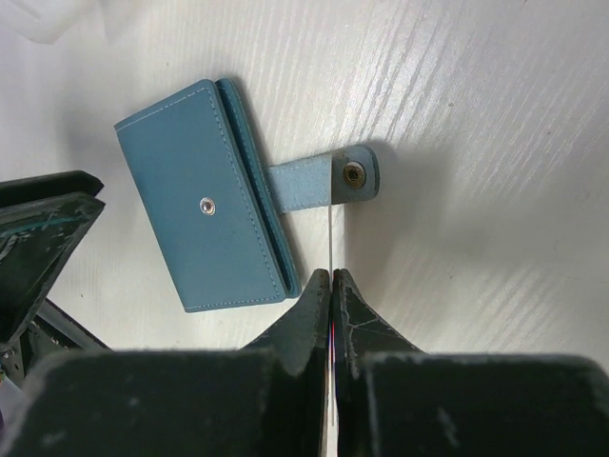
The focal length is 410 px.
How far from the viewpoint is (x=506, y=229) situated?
0.142 m

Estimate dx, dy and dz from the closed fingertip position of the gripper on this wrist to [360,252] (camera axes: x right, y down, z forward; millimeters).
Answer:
(15, -7, 29)

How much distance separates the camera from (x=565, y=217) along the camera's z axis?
131mm

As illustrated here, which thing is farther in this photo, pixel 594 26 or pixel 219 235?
pixel 219 235

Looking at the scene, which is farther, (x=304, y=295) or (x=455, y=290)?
(x=455, y=290)

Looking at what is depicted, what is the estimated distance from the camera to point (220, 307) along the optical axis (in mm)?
219

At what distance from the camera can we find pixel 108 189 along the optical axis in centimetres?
25.9

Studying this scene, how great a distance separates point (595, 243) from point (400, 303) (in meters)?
0.077

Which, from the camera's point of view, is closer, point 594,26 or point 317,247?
point 594,26

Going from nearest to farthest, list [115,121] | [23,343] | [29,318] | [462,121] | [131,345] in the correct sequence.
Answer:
[462,121] < [29,318] < [115,121] < [131,345] < [23,343]

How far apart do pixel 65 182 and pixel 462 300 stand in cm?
19.6

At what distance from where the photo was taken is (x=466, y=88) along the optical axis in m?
0.134

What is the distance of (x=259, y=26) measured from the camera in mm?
168

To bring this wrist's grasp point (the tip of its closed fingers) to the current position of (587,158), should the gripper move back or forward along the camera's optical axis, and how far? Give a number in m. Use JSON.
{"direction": "back", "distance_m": 0.027}

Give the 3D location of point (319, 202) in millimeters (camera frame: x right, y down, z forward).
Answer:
(7, -11, 178)

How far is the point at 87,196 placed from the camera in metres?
0.204

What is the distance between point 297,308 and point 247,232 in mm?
94

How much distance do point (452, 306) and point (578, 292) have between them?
45 millimetres

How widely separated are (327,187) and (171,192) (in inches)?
3.36

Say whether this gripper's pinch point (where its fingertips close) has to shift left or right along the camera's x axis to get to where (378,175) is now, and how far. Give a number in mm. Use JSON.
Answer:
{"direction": "right", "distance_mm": 19}

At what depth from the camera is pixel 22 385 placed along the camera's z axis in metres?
0.422

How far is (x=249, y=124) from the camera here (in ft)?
0.610

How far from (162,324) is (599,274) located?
248 mm

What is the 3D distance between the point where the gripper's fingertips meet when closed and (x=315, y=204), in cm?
4.1

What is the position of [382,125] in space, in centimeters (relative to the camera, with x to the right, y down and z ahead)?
(3.0, -3.9, 15.4)

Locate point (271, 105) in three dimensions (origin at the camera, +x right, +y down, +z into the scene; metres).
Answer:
(-0.014, -0.052, 0.177)

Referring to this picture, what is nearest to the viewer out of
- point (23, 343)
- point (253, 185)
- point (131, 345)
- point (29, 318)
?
point (253, 185)
